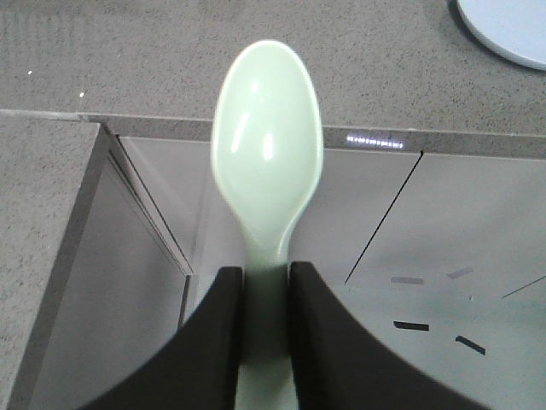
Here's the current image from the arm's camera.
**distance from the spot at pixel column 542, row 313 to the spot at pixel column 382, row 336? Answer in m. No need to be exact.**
Roughly 0.44 m in a straight line.

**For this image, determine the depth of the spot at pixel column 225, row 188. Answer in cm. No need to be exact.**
The camera is 14 cm from the spot at pixel column 225, row 188.

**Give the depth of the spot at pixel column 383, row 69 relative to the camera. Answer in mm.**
Close to 515 mm.

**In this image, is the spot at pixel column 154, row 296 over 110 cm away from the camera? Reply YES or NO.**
NO.

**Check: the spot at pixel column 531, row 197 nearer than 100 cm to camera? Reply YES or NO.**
YES.

